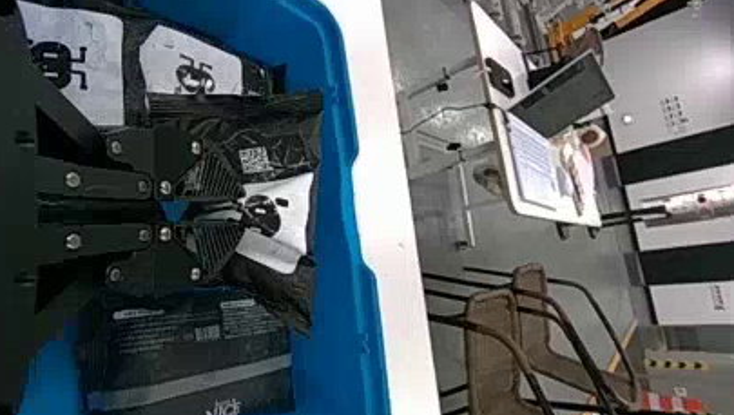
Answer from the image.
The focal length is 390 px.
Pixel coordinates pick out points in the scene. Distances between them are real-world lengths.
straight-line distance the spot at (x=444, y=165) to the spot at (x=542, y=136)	35 centimetres
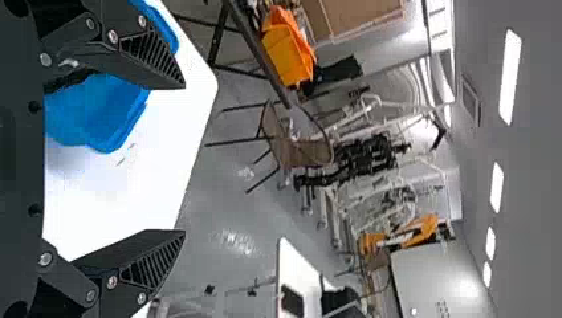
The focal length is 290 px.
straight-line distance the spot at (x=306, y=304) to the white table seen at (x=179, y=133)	84 centimetres
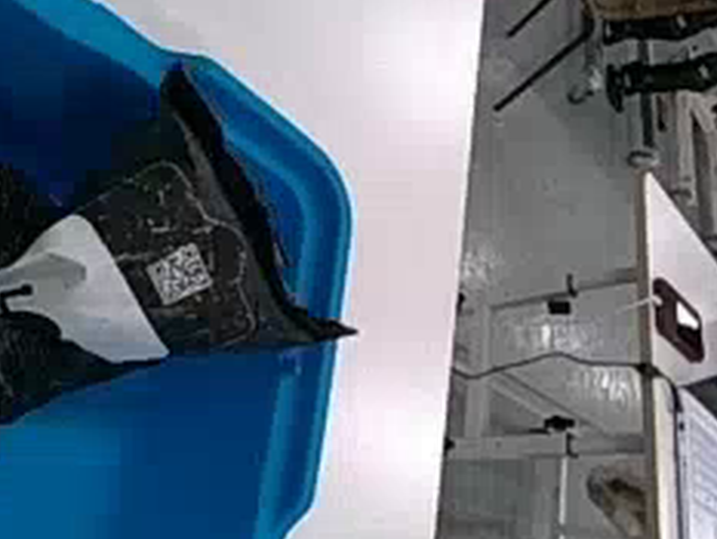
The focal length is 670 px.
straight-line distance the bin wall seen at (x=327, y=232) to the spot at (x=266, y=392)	6 centimetres
